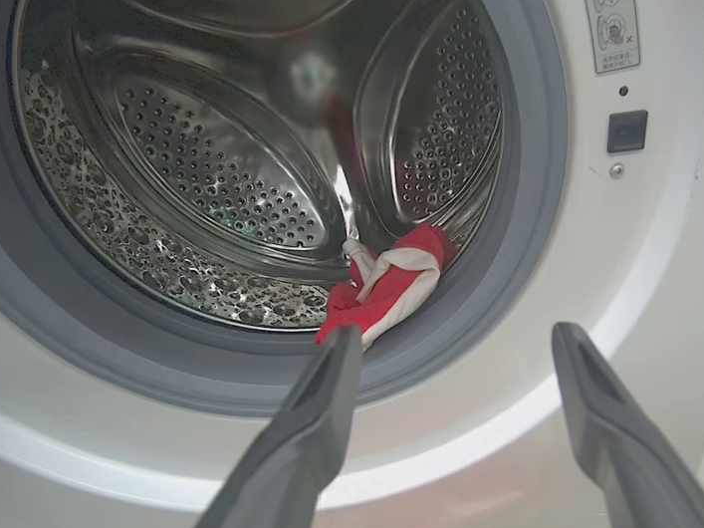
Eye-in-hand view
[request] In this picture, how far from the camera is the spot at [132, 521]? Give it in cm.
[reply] Roughly 35.6 centimeters.
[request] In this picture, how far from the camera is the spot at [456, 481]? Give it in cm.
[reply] Roughly 34.7 centimeters.
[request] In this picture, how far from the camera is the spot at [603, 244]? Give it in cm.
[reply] Roughly 26.8 centimeters.
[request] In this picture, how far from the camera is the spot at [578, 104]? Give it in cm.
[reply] Roughly 22.8 centimeters.
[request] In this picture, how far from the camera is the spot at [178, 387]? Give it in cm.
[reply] Roughly 32.2 centimeters.
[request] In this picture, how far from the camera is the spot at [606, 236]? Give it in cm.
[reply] Roughly 26.5 centimeters.
